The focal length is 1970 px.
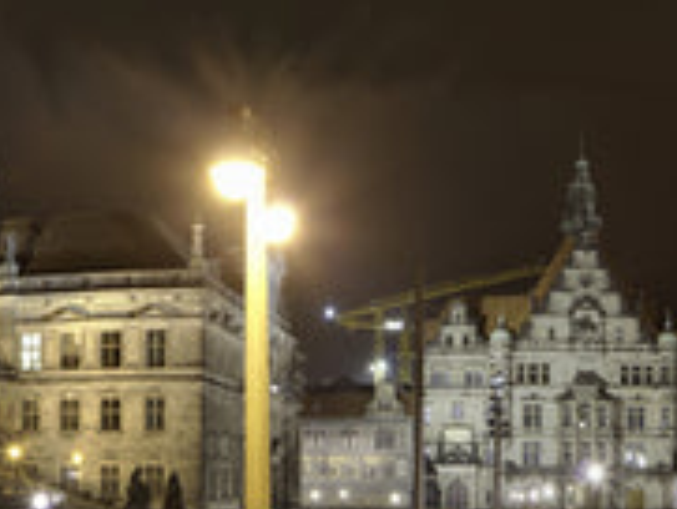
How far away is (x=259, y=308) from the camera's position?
15099mm

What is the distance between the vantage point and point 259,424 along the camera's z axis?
15.0 m

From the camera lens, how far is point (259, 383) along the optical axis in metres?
15.3

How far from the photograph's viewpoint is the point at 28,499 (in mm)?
71161
